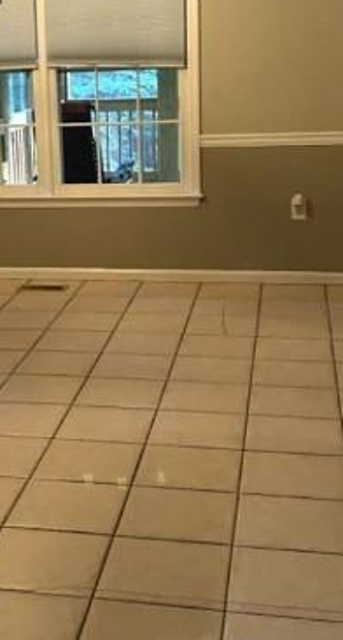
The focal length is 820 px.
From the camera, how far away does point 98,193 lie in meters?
4.84

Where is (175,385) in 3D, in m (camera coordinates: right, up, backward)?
(0.02, -0.26, -3.45)

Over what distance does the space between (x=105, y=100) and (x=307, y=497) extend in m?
2.93

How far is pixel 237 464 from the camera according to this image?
2.80 meters

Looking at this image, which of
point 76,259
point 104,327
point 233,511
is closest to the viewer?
point 233,511

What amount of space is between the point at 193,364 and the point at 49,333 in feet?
2.79

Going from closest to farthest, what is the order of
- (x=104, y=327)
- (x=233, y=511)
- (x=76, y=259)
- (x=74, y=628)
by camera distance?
(x=74, y=628) < (x=233, y=511) < (x=104, y=327) < (x=76, y=259)

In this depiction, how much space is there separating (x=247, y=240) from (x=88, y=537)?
8.68 ft

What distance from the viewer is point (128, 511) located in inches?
100

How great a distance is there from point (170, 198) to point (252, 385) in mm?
1682

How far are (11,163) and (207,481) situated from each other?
2.91m

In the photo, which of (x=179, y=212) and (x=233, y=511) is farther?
(x=179, y=212)

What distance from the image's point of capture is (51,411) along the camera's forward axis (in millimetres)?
3249

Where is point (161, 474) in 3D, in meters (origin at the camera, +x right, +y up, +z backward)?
(-0.03, -0.49, -2.75)

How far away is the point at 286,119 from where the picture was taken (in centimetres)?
452

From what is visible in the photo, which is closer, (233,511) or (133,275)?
(233,511)

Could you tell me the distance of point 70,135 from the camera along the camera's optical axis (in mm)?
4837

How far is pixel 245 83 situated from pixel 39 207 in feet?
4.68

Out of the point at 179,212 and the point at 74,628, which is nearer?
the point at 74,628

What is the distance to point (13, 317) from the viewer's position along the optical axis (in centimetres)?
439

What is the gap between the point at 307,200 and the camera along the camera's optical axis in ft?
15.2

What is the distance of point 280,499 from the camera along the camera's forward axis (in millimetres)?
2574

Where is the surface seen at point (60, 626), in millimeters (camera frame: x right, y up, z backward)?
(-263, -725, -2078)
